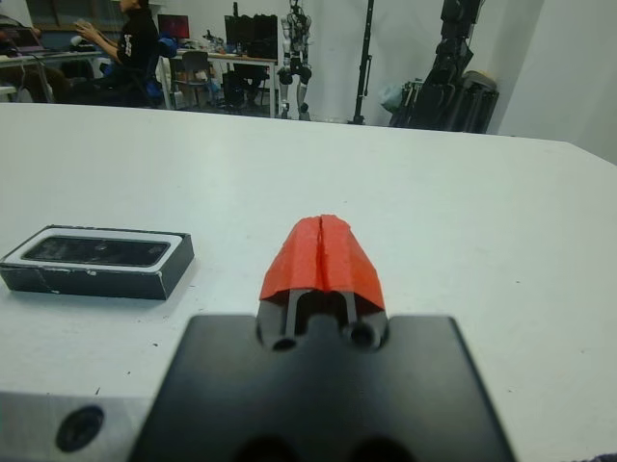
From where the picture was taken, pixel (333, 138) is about 0.5 metres away.
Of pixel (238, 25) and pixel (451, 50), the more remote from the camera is pixel (238, 25).
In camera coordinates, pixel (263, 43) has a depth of 2.8 metres.
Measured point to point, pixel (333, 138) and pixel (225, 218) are 0.3 metres apart.
